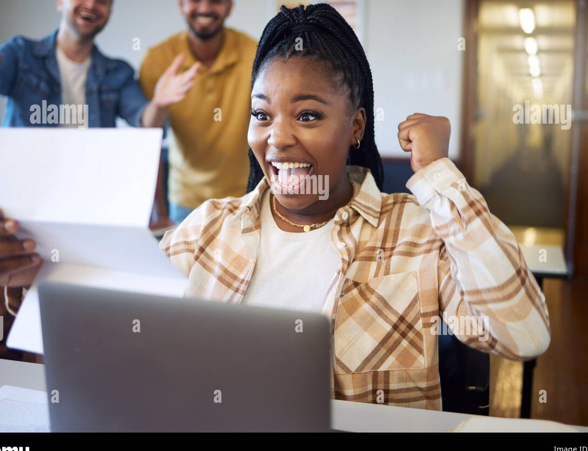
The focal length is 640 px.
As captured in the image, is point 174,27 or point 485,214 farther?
point 174,27

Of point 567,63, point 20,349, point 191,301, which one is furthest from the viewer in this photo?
point 567,63

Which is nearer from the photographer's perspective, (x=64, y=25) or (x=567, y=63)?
(x=64, y=25)

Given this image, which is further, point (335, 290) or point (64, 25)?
point (64, 25)

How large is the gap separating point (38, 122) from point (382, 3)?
2773mm

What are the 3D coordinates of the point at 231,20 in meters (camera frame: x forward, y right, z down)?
(4.83, -0.47, -1.55)

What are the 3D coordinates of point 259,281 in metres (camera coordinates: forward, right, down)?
(1.18, -0.06, 0.10)

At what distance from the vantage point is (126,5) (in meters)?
4.91

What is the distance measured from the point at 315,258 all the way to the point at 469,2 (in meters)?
3.75

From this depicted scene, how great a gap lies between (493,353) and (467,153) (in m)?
3.77

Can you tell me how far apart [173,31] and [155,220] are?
298cm

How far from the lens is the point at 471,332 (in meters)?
1.06

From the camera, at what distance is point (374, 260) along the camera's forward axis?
1.15m

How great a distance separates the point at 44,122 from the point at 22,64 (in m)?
0.25

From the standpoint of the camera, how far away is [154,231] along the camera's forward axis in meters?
2.26

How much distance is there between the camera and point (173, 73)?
2.58 meters

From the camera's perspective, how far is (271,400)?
0.63 m

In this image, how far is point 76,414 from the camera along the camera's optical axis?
700 mm

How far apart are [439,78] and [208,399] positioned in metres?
4.21

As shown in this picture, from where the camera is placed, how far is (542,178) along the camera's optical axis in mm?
10900

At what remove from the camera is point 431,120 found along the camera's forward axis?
1.08 meters

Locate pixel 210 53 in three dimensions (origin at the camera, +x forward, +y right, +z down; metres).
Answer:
(2.87, -0.38, -0.77)

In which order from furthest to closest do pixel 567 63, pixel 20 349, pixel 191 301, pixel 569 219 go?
1. pixel 567 63
2. pixel 569 219
3. pixel 20 349
4. pixel 191 301
